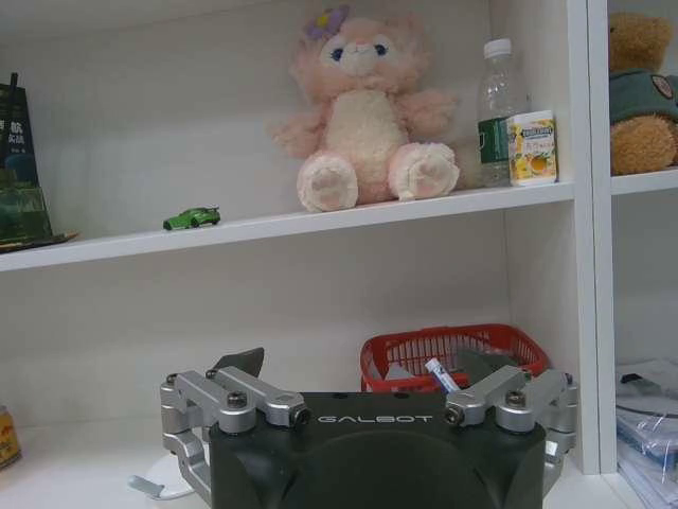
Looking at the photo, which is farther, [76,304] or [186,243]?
[76,304]

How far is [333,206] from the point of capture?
1.559ft

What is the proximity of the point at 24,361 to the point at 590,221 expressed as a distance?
0.95 m

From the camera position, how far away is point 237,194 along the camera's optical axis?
0.70 metres

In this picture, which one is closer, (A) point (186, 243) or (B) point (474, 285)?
(A) point (186, 243)

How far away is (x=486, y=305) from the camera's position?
70.3 cm

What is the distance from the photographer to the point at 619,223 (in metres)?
0.67

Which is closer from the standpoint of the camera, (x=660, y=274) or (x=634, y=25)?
(x=634, y=25)

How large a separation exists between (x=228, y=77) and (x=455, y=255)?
1.529 feet

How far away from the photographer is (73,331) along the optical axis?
2.496 ft

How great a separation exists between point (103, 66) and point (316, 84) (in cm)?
37.9

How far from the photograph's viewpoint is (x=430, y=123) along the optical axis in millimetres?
544

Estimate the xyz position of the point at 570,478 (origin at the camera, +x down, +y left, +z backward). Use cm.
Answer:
(25.9, -27.3, -49.0)

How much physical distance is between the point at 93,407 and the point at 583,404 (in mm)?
817

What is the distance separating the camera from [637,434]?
493 millimetres

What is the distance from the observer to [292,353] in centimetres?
73.9

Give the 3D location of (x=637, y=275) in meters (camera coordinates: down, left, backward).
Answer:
(0.024, -0.491, -0.683)
